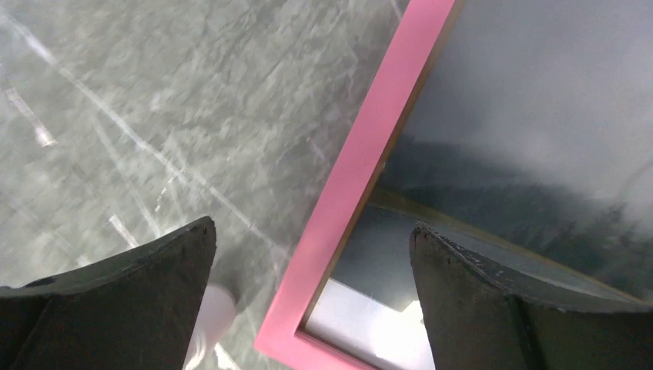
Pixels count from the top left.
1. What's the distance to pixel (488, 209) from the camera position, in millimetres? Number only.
190
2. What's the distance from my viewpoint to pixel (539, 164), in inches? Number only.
7.2
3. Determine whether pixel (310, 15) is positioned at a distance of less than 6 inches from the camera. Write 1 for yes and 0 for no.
0
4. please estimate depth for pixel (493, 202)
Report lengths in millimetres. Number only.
189
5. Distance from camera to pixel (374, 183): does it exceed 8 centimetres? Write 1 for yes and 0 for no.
1
